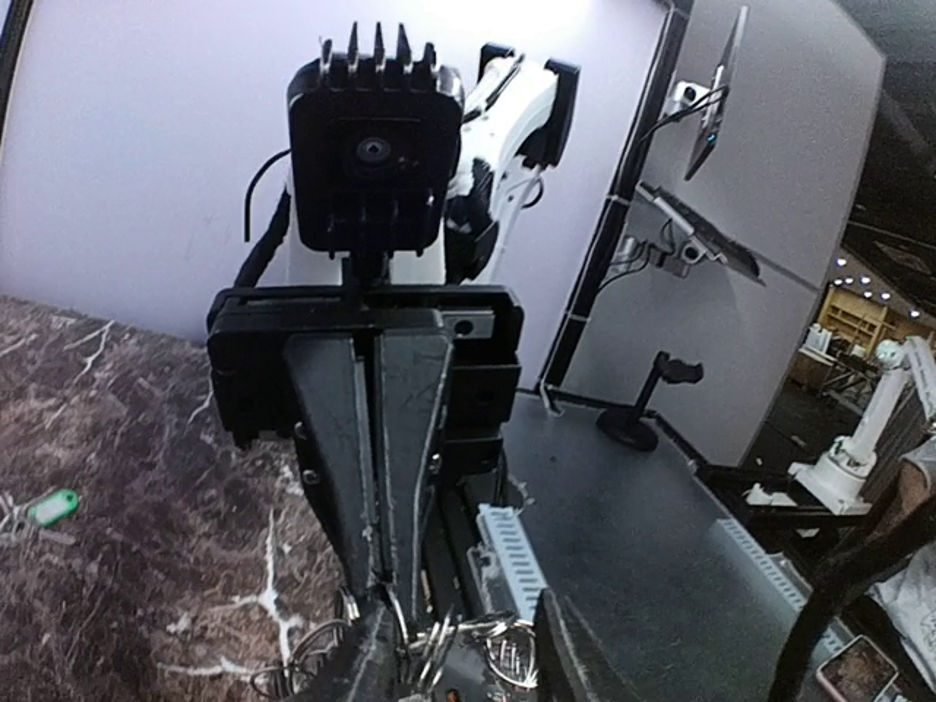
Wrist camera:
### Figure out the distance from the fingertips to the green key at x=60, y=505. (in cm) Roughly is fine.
That's about 38 centimeters.

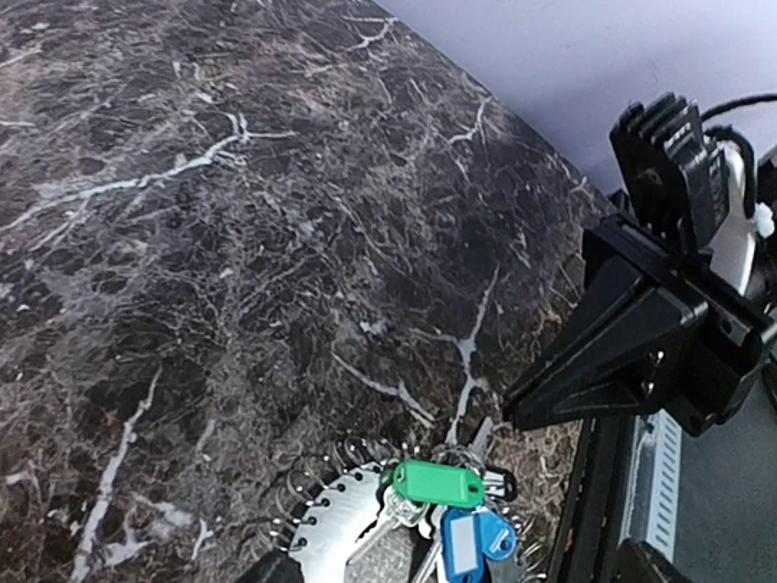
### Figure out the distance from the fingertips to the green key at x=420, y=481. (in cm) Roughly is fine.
That's about 14 centimeters.

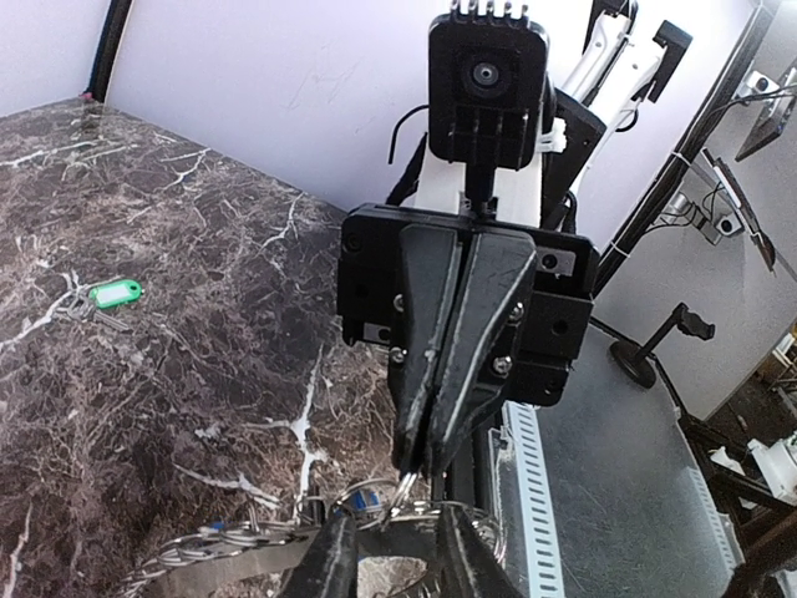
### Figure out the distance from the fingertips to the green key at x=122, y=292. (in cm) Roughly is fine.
That's about 32 centimeters.

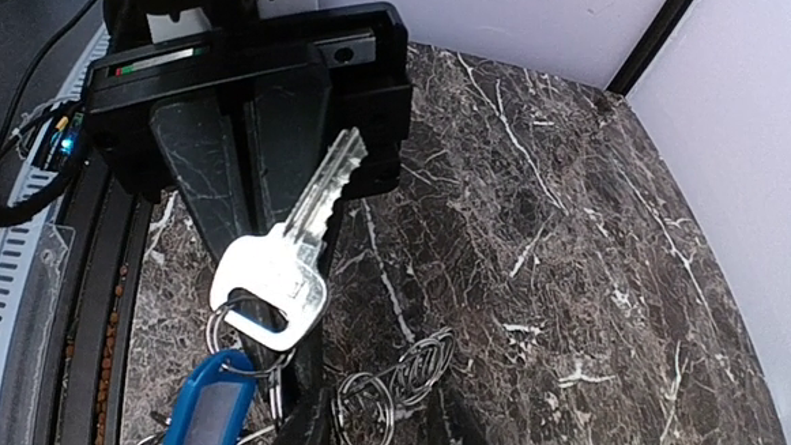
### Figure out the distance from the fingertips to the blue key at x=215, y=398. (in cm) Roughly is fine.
That's about 3 centimeters.

